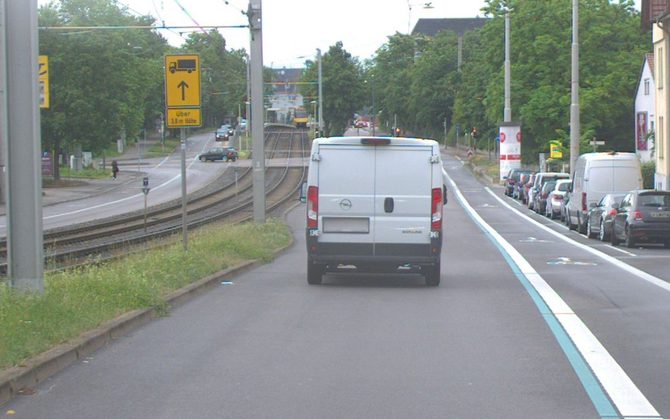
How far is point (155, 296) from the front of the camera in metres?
22.6

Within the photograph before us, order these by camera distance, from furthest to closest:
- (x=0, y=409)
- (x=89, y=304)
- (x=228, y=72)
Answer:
(x=228, y=72) > (x=89, y=304) > (x=0, y=409)

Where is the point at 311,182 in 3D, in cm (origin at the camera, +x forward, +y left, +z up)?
(2871, 33, 39)

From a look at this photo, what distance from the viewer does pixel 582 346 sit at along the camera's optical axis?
1882 centimetres

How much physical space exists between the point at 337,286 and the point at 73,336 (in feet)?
38.7

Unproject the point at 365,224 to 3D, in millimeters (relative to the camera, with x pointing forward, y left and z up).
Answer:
(28898, -439, -214)

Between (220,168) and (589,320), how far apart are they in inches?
526

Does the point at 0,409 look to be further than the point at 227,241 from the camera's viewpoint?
No

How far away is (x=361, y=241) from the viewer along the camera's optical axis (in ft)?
94.9

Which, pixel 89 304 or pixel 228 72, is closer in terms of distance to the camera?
pixel 89 304

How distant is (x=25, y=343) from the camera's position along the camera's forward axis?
1567 centimetres

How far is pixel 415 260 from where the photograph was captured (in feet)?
94.1

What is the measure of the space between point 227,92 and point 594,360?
18.0 m

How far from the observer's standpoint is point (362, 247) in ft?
95.0

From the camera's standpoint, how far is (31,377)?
1435 cm

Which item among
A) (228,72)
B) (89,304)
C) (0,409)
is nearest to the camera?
(0,409)

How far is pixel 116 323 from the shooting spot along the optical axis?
63.1ft

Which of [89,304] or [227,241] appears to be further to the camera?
[227,241]

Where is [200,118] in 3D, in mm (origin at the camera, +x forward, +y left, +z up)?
(34655, 2307, 1561)

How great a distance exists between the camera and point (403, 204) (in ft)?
94.8

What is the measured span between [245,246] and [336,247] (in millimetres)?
8048

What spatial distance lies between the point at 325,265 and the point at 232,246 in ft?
23.2

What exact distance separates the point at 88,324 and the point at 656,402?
6130mm
